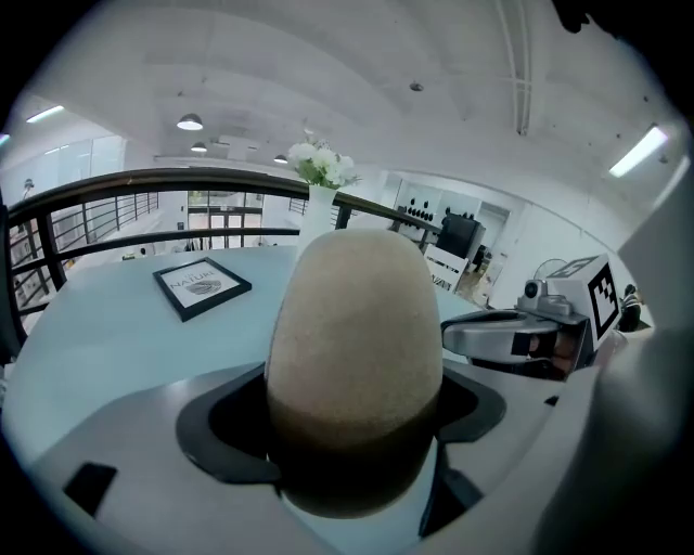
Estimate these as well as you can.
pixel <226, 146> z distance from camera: 341 cm
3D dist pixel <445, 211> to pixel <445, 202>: 28 cm
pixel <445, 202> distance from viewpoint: 395 cm
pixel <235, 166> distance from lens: 414 cm
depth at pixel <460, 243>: 148 cm
